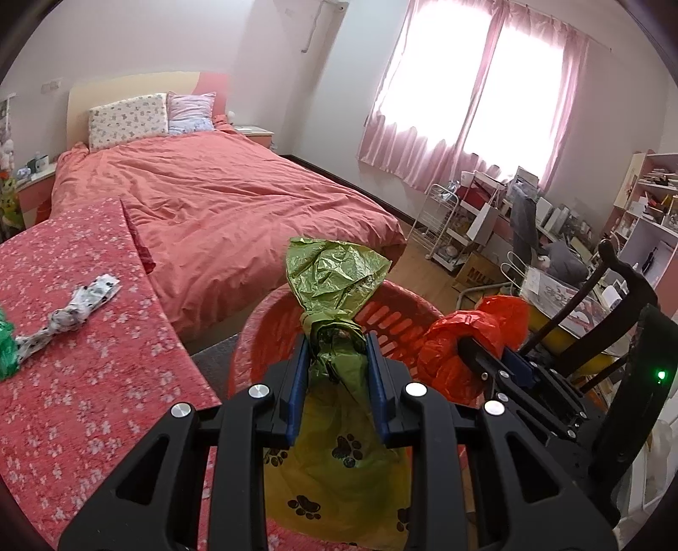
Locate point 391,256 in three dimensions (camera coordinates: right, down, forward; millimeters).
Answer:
(277, -110, 1349)

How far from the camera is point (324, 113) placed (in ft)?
8.44

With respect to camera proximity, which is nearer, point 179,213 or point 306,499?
point 306,499

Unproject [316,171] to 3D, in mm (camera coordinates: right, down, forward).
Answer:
(-259, -1252, 2903)

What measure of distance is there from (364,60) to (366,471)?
3084 millimetres

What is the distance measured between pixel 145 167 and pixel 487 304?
1.53m

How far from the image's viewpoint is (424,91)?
184.9cm

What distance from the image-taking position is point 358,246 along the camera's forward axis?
17.0 centimetres

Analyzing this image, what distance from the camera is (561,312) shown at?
1.947 feet

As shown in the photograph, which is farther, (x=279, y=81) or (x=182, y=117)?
(x=279, y=81)

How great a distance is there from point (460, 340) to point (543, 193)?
216.0 centimetres

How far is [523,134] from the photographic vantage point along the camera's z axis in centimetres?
148.3

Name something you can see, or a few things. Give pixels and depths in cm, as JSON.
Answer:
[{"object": "red basket", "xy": [270, 322], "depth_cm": 27.0}, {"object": "green bag", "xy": [334, 280], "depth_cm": 14.5}]

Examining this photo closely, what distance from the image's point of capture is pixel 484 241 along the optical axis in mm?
1602

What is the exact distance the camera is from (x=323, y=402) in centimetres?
10.1

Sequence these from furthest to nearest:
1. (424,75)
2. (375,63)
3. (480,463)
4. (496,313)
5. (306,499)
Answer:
(375,63) > (424,75) > (496,313) > (306,499) > (480,463)

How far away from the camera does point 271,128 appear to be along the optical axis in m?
2.58

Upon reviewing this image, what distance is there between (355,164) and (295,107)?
1080 millimetres
